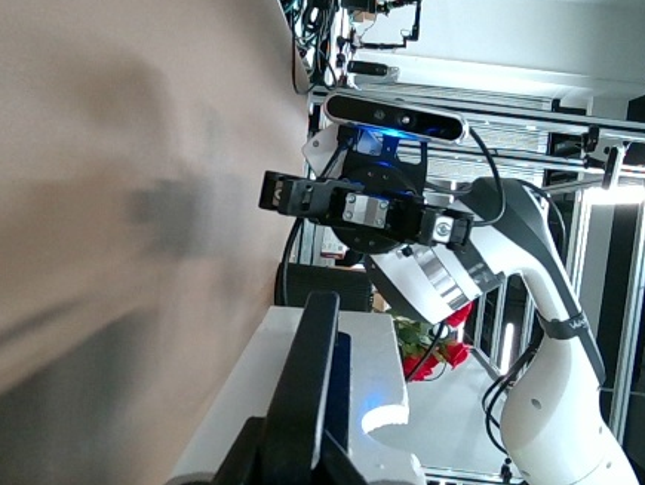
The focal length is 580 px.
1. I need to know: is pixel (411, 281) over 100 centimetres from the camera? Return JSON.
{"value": false}
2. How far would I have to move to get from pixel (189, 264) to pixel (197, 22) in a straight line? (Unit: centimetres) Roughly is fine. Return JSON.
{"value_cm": 22}
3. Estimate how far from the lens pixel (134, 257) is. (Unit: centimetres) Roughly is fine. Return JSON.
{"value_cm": 41}
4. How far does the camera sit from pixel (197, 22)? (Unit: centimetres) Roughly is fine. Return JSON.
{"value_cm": 49}
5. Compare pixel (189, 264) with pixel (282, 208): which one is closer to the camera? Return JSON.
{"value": "pixel (282, 208)"}
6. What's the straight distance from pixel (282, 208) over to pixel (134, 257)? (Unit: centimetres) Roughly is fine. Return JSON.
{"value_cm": 12}
